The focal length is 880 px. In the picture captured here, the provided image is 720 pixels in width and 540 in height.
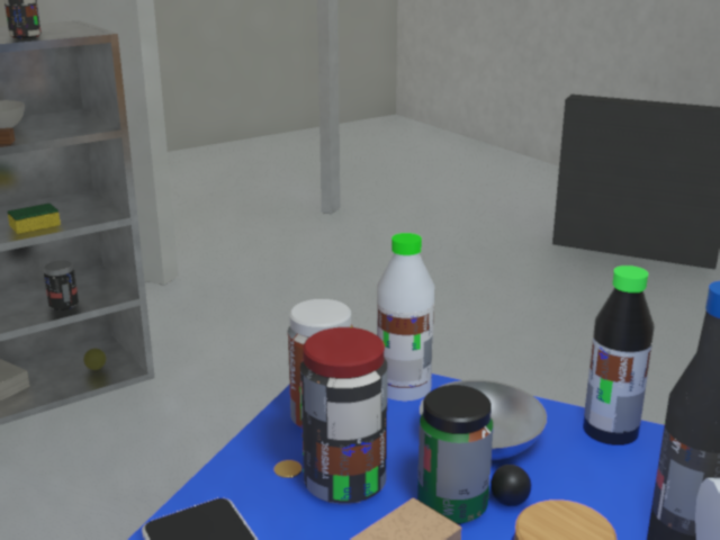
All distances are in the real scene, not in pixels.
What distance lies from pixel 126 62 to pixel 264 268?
800 millimetres

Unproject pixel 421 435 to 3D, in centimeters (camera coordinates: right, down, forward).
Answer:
(5.0, 13.6, 72.3)

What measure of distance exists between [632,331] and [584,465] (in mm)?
132

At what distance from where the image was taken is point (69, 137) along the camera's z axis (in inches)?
77.30

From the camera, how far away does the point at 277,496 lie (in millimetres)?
773

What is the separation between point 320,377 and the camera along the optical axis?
28.24 inches

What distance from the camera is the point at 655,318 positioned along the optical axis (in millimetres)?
2605

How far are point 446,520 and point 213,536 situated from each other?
18.9 centimetres

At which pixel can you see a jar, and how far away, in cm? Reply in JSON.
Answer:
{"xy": [455, 452], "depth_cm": 70.4}

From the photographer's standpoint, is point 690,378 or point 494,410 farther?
point 494,410

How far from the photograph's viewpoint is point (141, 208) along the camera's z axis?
9.034 feet

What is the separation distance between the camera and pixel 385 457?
0.77m

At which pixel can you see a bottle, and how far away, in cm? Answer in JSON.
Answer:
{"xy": [406, 318], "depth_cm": 88.1}

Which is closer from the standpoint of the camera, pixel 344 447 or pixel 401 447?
pixel 344 447

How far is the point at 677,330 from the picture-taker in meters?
2.54

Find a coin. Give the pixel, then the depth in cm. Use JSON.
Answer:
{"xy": [287, 469], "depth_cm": 80.6}

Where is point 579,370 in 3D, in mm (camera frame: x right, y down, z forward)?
(579, 265, 2324)

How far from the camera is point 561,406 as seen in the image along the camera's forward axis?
907mm

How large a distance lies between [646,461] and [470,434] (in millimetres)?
217

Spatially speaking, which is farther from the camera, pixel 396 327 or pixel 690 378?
pixel 396 327
